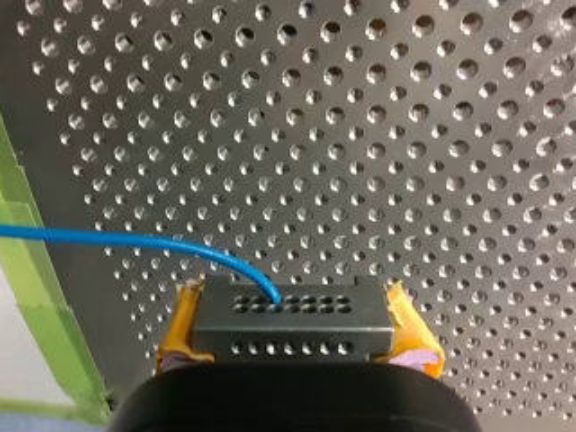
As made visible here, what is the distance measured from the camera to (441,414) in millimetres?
76

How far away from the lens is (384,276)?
33.0 centimetres

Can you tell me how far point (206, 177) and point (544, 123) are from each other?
0.572 feet

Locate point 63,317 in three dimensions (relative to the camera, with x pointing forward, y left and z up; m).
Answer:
(0.398, 0.166, -0.075)

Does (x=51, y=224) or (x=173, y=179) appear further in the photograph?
(x=51, y=224)

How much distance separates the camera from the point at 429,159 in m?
0.28

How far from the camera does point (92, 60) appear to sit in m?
0.27

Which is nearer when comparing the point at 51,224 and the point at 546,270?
the point at 546,270

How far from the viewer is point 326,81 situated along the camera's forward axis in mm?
262

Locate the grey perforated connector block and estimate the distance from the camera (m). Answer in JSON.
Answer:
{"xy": [294, 312], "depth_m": 0.118}

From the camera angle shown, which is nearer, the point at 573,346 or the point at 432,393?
the point at 432,393

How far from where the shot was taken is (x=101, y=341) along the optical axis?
40.9cm

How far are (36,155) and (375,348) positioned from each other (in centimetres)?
26.7

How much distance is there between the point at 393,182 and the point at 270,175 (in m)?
0.07

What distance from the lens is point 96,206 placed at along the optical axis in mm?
329

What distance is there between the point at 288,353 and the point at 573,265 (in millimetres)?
250

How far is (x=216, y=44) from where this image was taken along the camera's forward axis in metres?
0.26

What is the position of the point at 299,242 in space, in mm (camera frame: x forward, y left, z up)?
(323, -7, -16)
